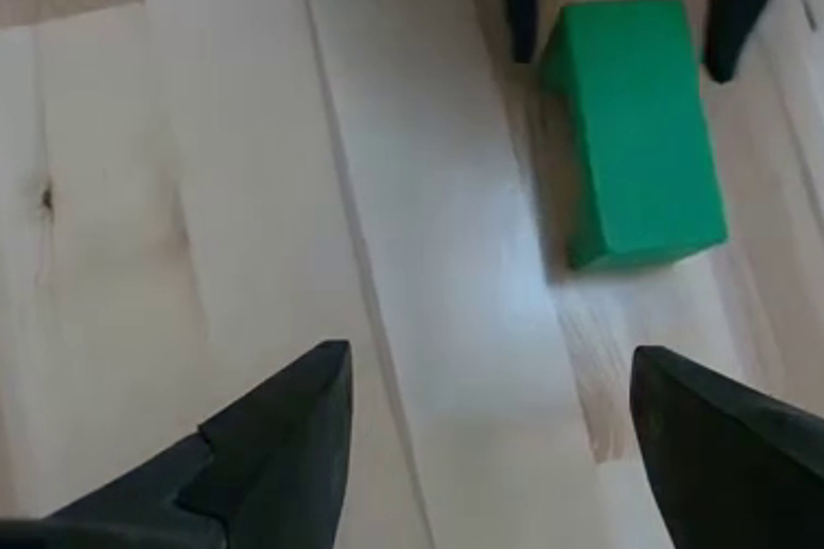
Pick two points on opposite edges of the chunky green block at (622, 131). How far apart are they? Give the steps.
True size ≈ 3.0 cm
Opposite edges: (578, 139), (705, 118)
Size in pixels = √((705 − 578)² + (139 − 118)²) = 129 px
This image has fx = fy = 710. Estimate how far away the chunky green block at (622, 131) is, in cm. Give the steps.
Depth = focal length × true size ÷ size in pixels = 710 × 3.0 ÷ 129 = 16.5 cm
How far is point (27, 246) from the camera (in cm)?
17.8
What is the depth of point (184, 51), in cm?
18.9
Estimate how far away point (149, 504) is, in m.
0.060
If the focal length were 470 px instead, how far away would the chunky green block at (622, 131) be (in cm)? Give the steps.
Depth = focal length × true size ÷ size in pixels = 470 × 3.0 ÷ 129 = 10.9 cm
